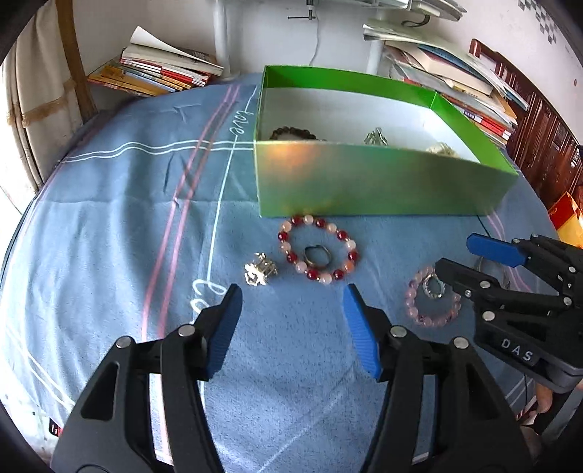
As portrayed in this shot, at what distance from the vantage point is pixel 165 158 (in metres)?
0.229

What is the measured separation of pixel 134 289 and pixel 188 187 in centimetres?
11.0

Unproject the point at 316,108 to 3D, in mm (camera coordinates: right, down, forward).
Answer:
(36, -178, 290)

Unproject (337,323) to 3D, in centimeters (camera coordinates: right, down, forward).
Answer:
(3.0, 6.1, 13.7)

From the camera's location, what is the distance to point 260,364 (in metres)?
0.120

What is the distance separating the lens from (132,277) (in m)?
0.142

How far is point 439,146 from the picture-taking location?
0.655 feet

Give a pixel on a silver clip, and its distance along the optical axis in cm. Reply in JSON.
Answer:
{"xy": [259, 273], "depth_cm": 14.2}

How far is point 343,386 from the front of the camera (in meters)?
0.112

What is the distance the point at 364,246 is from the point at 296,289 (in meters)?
0.065

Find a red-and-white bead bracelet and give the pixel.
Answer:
(318,249)

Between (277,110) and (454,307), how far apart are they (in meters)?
0.318

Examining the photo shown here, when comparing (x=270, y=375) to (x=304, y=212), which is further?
(x=304, y=212)

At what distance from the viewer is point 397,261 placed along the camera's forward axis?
16.4 cm

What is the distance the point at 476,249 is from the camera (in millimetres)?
144

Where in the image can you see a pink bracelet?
[432, 293]

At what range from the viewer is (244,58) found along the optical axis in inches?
16.73

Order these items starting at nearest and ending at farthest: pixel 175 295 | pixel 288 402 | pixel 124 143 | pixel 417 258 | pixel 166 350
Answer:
pixel 166 350 → pixel 288 402 → pixel 175 295 → pixel 417 258 → pixel 124 143

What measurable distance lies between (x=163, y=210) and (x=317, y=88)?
249mm

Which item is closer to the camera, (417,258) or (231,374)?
(231,374)

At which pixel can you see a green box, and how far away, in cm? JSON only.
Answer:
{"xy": [379, 178], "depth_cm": 14.9}
